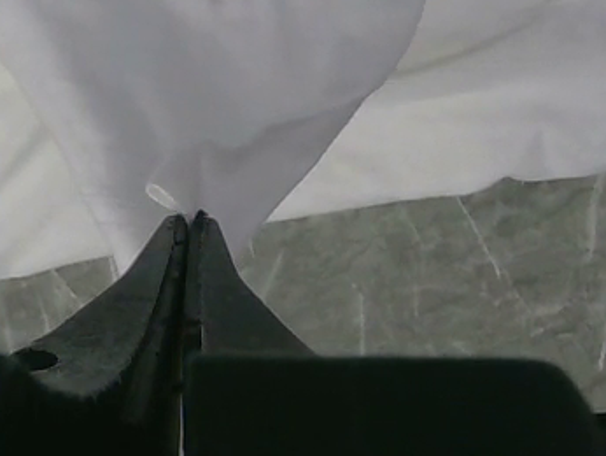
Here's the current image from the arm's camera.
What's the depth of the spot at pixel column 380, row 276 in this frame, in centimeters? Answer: 31.3 centimeters
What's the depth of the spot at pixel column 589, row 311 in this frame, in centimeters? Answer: 29.9 centimeters
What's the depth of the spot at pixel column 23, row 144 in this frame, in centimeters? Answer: 31.8 centimeters
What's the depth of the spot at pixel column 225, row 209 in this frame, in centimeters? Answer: 15.6 centimeters
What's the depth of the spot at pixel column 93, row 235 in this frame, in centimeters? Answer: 33.7 centimeters
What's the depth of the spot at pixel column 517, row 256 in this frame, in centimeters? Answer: 29.3 centimeters
